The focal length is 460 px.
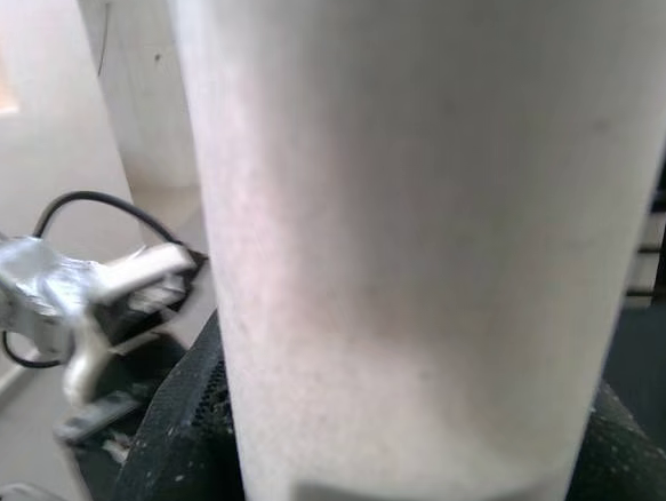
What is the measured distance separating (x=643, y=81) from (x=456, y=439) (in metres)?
0.045

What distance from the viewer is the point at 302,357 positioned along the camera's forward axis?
5.5 cm

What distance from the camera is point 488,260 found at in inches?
1.93

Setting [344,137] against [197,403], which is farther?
[197,403]

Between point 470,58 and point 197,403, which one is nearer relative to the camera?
point 470,58

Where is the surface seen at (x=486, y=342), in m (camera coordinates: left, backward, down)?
(-0.017, -0.053, 0.010)

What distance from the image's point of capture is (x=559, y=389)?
0.191 ft

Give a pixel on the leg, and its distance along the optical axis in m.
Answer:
[418,230], 0.048 m

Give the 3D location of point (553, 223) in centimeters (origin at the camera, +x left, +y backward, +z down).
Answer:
(-2.3, -4.8, -0.3)

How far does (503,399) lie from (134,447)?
49 millimetres

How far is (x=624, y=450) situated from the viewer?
6.6cm

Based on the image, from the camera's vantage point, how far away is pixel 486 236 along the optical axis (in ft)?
0.158

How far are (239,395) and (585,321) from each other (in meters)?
0.044

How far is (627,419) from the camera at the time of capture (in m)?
0.070

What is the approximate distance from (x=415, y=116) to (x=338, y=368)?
1.18 inches

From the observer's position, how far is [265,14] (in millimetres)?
43

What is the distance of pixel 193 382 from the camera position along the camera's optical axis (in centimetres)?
6.8
